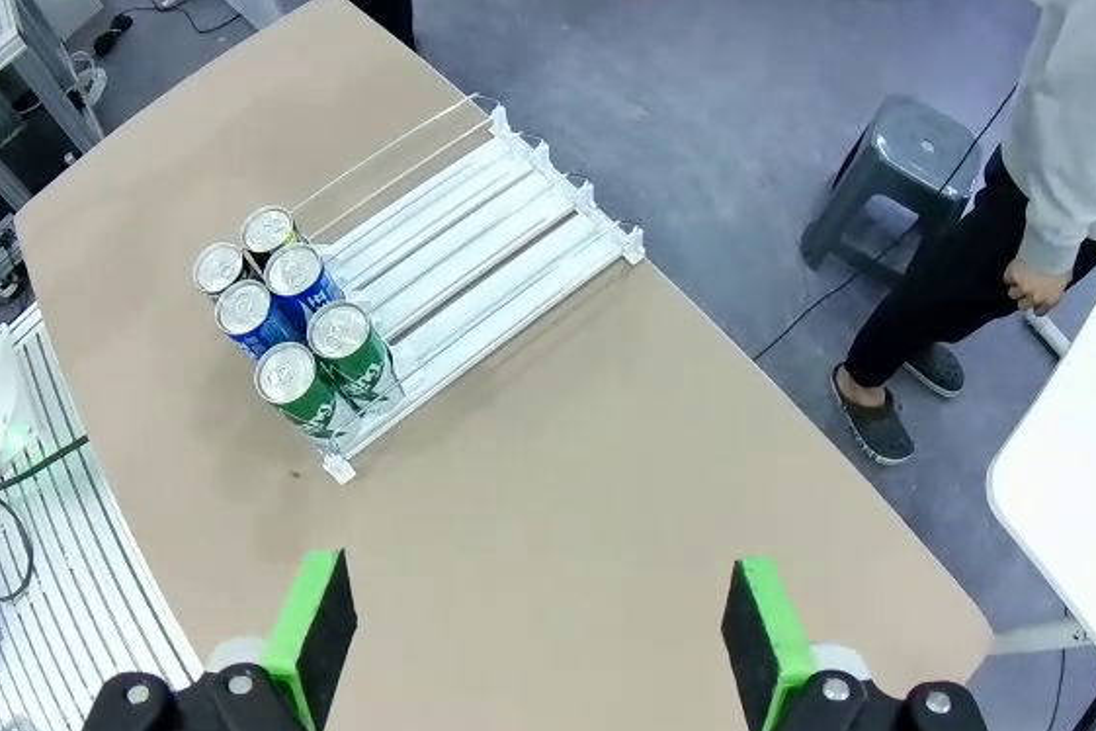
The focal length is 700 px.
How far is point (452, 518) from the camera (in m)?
0.622
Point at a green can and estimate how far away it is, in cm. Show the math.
Pixel: (352, 348)
Endpoints: (327, 371), (379, 337)
Size in the image = sqrt((379 - 327)**2 + (371 - 337)**2) = 62 px
Actual size ~ 5.1 cm
Distance from the camera = focal length * actual size / size in the image = 700 * 5.1 / 62 = 57.6 cm
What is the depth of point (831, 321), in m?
1.633
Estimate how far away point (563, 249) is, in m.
0.711
